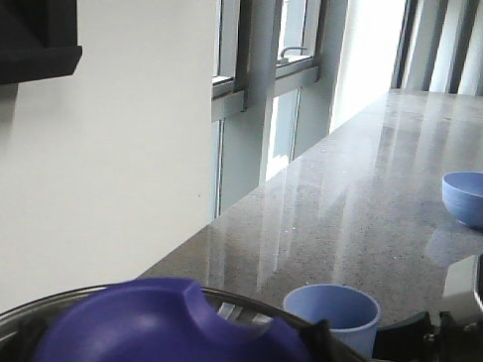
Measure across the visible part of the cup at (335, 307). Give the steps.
Actual size ≈ 8.1 cm
Endpoints: (300, 287), (376, 331)
Size in the image = √((376 − 300)² + (331 − 287)²) = 88 px
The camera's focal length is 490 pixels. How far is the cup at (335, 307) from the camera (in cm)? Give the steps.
Distance = focal length × actual size / size in the image = 490 × 8.1 / 88 = 45.1 cm
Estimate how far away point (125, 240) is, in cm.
64.4
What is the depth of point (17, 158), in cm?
45.6
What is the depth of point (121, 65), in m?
0.562
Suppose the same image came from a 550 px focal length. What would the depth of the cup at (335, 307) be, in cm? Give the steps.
Distance = focal length × actual size / size in the image = 550 × 8.1 / 88 = 50.6 cm
